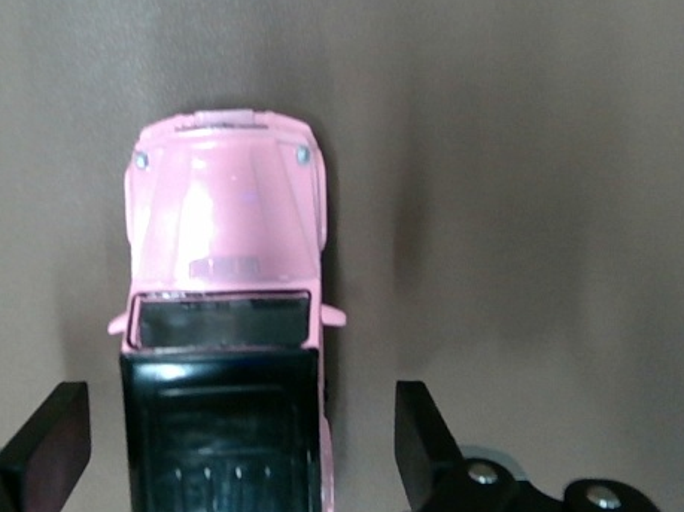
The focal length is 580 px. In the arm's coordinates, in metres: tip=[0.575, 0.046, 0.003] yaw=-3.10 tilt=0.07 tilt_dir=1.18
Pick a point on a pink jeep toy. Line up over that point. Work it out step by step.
Pink jeep toy: at (227, 310)
Going straight down, the gripper lands at: (242, 398)
Error right in the picture ≈ 0.000 m
Error up in the picture ≈ 0.037 m
Picture right, in the arm's axes = (cos(yaw), sin(yaw)) = (cos(-3.10), sin(-3.10)) = (-0.999, -0.042)
Picture up, in the arm's axes = (-sin(yaw), cos(yaw)) = (0.042, -0.999)
Move = error right × picture right + error up × picture up = 0.000 × (-0.999, -0.042) + 0.037 × (0.042, -0.999) = (0.002, -0.037) m
Goal = tip + move = (0.575, 0.046) + (0.002, -0.037) = (0.577, 0.009) m
Length of the move = √(0.002² + (-0.037)²) = 0.037 m
Lined up before the move (within 0.02 m)? 0.037 ≥ 0.02, so no
